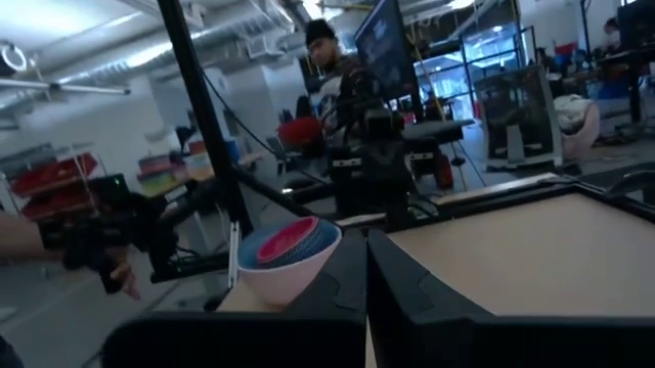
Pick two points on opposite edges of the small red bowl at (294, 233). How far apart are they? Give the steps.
True size ≈ 11.9 cm
Edge pixels: (257, 262), (314, 217)
Size in the image = √((314 − 257)² + (262 − 217)²) = 73 px
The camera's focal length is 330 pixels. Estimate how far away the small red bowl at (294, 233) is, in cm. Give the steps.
Distance = focal length × true size ÷ size in the image = 330 × 11.9 ÷ 73 = 53.8 cm
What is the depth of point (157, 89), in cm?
432.9
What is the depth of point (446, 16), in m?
3.945
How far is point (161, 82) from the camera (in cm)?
434.3
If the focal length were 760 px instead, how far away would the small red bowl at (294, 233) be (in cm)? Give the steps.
Distance = focal length × true size ÷ size in the image = 760 × 11.9 ÷ 73 = 123.9 cm
